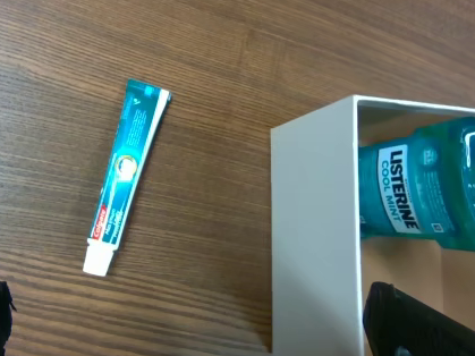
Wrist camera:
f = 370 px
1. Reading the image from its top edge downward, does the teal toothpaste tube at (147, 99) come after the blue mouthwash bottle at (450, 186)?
No
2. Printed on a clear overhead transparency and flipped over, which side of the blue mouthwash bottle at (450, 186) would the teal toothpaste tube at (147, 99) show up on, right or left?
Right
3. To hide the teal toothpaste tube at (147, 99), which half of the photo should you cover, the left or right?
Left
